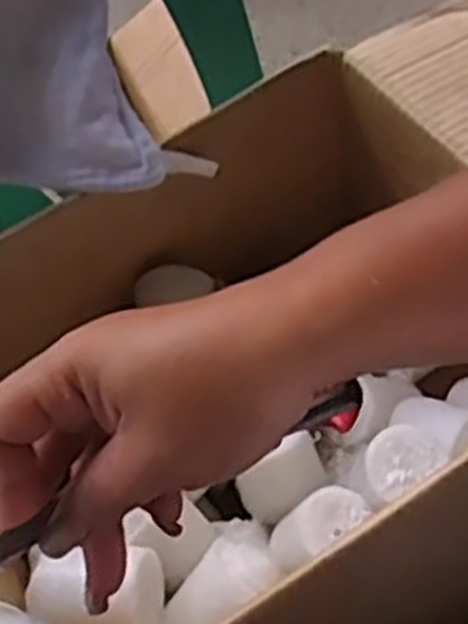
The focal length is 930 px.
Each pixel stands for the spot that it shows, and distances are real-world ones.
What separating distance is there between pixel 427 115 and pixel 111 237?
0.759 feet

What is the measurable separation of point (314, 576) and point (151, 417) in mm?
209

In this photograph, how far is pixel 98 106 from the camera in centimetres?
57.4

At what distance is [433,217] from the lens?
1.022ft

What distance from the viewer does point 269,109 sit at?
626 mm

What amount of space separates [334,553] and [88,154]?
0.28 m

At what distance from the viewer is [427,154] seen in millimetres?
594

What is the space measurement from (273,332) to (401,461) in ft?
0.90

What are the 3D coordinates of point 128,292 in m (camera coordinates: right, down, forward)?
(-0.079, -0.016, 0.695)

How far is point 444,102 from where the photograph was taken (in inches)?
22.91

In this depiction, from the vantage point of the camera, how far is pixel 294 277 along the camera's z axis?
11.77 inches

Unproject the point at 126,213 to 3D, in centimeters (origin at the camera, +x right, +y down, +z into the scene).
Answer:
(-7.5, -6.9, 63.6)

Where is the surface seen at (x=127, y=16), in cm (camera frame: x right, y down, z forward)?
(-14.2, -39.4, 120.0)

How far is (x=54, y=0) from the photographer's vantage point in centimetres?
57.4

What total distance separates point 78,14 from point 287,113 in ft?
0.52

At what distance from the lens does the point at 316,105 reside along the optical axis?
2.075 feet

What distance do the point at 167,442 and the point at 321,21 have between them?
1.33m

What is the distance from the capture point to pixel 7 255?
1.984 feet

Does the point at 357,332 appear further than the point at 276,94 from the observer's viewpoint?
No
